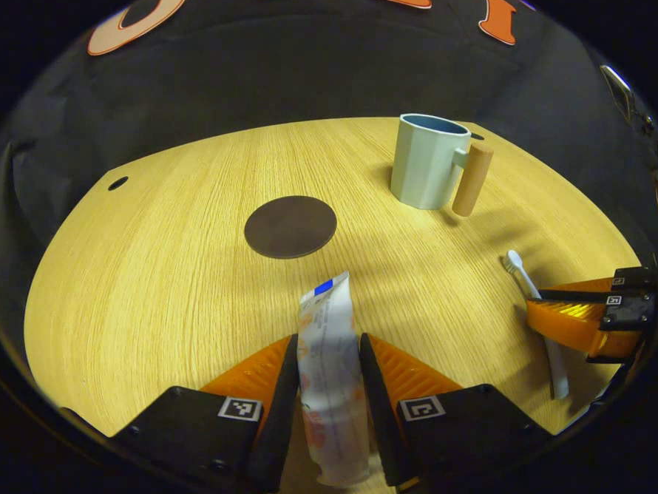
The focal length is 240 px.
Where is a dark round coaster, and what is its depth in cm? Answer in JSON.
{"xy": [290, 225], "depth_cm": 22.7}
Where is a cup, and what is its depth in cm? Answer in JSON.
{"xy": [435, 153], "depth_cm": 18.6}
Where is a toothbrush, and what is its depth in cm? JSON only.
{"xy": [510, 260], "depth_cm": 17.6}
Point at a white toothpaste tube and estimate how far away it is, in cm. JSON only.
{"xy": [330, 365], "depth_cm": 10.7}
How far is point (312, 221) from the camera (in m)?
0.229
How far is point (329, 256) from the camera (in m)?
0.203
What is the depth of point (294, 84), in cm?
37.2
